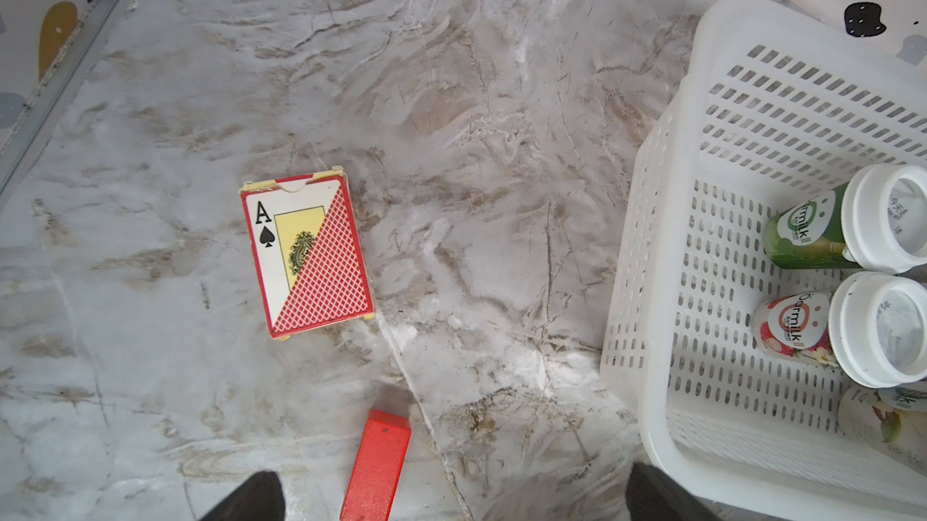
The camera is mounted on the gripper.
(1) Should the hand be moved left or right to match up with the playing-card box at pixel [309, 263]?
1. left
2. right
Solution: 1
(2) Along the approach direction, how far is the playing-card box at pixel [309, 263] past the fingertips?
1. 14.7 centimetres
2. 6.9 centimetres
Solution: 1
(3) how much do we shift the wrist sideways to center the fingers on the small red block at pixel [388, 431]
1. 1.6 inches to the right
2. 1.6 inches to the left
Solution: 2
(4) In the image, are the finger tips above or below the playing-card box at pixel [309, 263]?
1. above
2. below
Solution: 2
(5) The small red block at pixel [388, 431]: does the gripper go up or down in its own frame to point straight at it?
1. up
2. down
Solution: 2
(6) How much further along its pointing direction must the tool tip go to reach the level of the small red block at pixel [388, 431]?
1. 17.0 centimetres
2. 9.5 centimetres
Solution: 2
